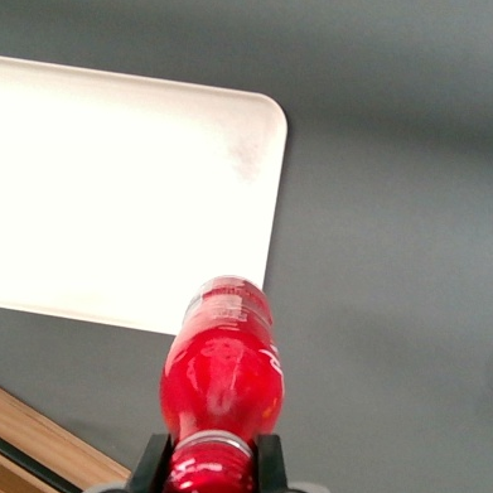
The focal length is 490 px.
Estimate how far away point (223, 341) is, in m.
0.189
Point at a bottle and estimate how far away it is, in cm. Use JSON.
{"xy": [222, 388], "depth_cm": 17.0}
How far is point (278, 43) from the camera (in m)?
0.496
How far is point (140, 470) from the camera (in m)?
0.128
